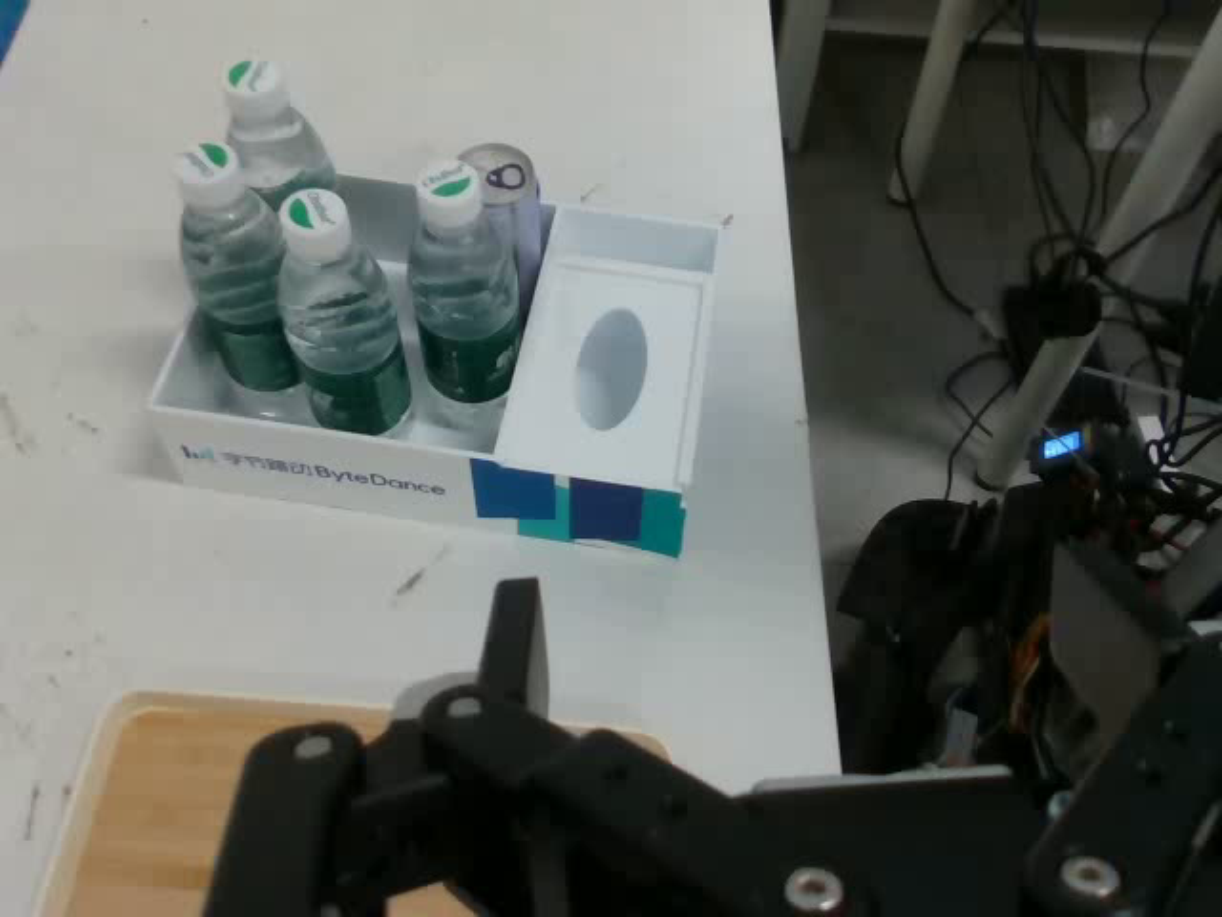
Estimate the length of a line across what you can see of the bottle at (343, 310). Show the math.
True size ≈ 5.5 cm
Opposite edges: (287, 330), (388, 296)
Size in the image = √((388 - 287)² + (330 - 296)²) = 107 px
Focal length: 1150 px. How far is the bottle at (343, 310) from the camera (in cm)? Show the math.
Distance from the camera = focal length × true size / size in the image = 1150 × 5.5 / 107 = 59.1 cm
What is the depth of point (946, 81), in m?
1.433
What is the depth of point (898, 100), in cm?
179.8
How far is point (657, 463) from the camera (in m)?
0.628
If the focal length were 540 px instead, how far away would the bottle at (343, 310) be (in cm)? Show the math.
Distance from the camera = focal length × true size / size in the image = 540 × 5.5 / 107 = 27.8 cm
